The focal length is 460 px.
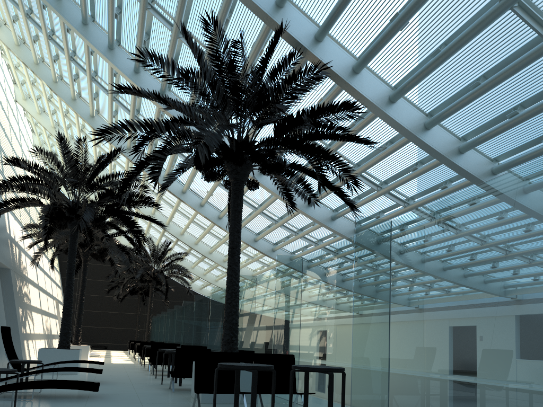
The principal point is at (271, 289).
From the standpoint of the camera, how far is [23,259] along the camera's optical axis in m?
19.0

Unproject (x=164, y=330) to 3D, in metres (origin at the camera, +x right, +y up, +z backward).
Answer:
(-6.23, -2.42, -26.96)

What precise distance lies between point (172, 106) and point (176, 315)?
14.3 m

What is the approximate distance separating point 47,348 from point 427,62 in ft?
36.4

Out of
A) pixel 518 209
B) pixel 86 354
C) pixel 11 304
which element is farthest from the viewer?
pixel 86 354

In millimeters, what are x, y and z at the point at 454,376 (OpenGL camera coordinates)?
(1802, -857, -4547)

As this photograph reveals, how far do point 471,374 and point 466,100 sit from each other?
6313 millimetres

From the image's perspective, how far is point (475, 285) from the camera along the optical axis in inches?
172

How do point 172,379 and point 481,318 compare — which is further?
point 172,379

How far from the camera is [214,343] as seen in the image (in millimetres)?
13541

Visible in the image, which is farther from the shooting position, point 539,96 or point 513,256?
point 539,96

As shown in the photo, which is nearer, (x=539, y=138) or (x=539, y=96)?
(x=539, y=96)

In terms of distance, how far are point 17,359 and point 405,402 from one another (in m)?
8.58

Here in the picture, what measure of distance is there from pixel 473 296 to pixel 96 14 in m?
14.0

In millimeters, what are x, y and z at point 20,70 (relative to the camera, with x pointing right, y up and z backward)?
(-11646, 10176, -21443)

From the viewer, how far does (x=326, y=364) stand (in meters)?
7.23

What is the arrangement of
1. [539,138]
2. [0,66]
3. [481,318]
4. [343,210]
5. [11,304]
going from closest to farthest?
[481,318] < [539,138] < [343,210] < [11,304] < [0,66]

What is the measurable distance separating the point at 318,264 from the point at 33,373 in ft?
15.9

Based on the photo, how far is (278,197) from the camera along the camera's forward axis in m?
15.3

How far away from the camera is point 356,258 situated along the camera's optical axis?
5.62 meters

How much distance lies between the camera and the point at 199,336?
53.3 feet

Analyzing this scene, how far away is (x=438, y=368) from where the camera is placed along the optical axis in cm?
478

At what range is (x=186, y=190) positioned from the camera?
19.9 m
